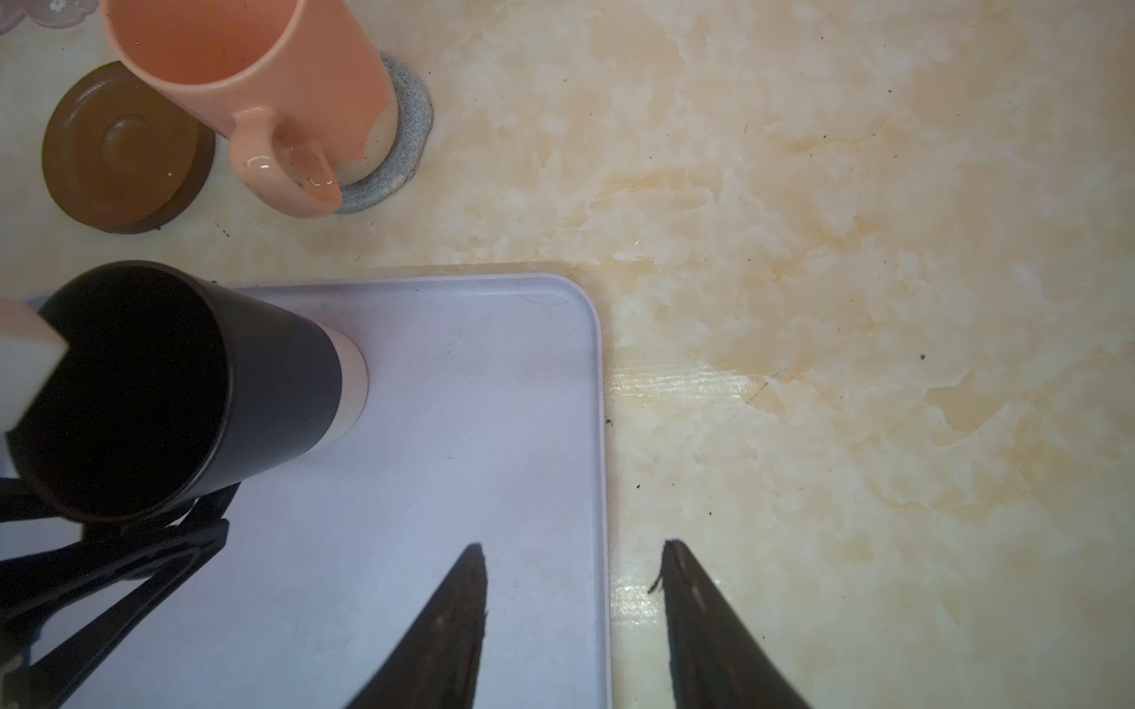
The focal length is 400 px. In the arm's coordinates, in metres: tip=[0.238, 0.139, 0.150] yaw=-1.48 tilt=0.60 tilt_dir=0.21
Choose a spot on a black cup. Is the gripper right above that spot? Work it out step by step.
Black cup: pixel (250, 377)
Where the gripper would land: (588, 464)
Offset right in the picture: about -0.127 m
Offset up in the picture: about 0.044 m
Picture right, in the arm's axes = (cos(yaw), sin(yaw)) = (cos(-1.48), sin(-1.48)) = (0.091, -0.996)
Picture up, in the arm's axes = (-sin(yaw), cos(yaw)) = (0.996, 0.091)
Move = offset right * picture right + offset up * picture up = -0.127 * (0.091, -0.996) + 0.044 * (0.996, 0.091) = (0.032, 0.130) m
New position = tip + move = (0.238, 0.139) + (0.032, 0.130) = (0.270, 0.269) m
Length of the move = sqrt(0.032^2 + 0.130^2) = 0.134 m
Lined up (within 0.02 m)? 0.134 >= 0.02, so no
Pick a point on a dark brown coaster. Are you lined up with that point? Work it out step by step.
Dark brown coaster: pixel (127, 151)
Where the gripper would land: (588, 464)
Offset right in the picture: about -0.305 m
Offset up in the picture: about 0.188 m
Picture right, in the arm's axes = (cos(yaw), sin(yaw)) = (cos(-1.48), sin(-1.48)) = (0.091, -0.996)
Picture up, in the arm's axes = (-sin(yaw), cos(yaw)) = (0.996, 0.091)
Move = offset right * picture right + offset up * picture up = -0.305 * (0.091, -0.996) + 0.188 * (0.996, 0.091) = (0.159, 0.321) m
New position = tip + move = (0.238, 0.139) + (0.159, 0.321) = (0.397, 0.460) m
Length of the move = sqrt(0.159^2 + 0.321^2) = 0.358 m
Lined up (within 0.02 m)? 0.358 >= 0.02, so no
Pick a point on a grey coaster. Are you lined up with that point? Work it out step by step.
Grey coaster: pixel (364, 193)
Where the gripper would land: (588, 464)
Offset right in the picture: about -0.140 m
Offset up in the picture: about 0.155 m
Picture right, in the arm's axes = (cos(yaw), sin(yaw)) = (cos(-1.48), sin(-1.48)) = (0.091, -0.996)
Picture up, in the arm's axes = (-sin(yaw), cos(yaw)) = (0.996, 0.091)
Move = offset right * picture right + offset up * picture up = -0.140 * (0.091, -0.996) + 0.155 * (0.996, 0.091) = (0.142, 0.154) m
New position = tip + move = (0.238, 0.139) + (0.142, 0.154) = (0.380, 0.293) m
Length of the move = sqrt(0.142^2 + 0.154^2) = 0.209 m
Lined up (within 0.02 m)? 0.209 >= 0.02, so no
